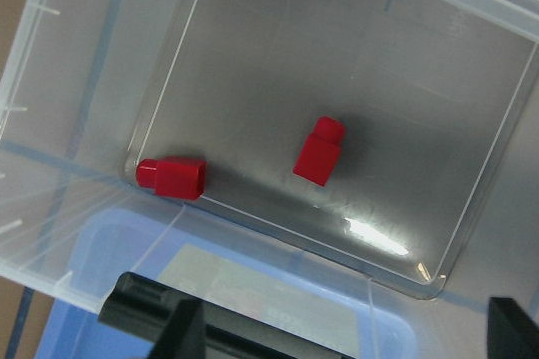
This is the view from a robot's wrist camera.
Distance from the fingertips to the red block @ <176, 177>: twenty-eight centimetres.
